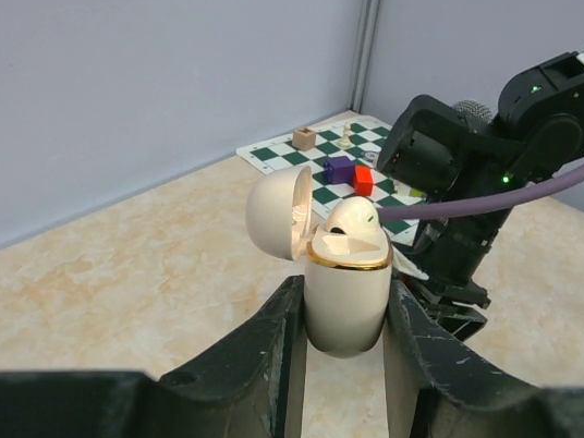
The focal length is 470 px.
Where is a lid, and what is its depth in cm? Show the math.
Pixel: (279, 211)
Opposite edges: (278, 170), (278, 257)
Size in pixels = 257 - 170 = 87 px
Real size ≈ 2.1 cm
Depth = focal length · real size / size in pixels = 470 · 2.1 / 87 = 11.3 cm
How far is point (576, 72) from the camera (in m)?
0.35
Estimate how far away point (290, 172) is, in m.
0.12
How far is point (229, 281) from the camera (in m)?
0.55
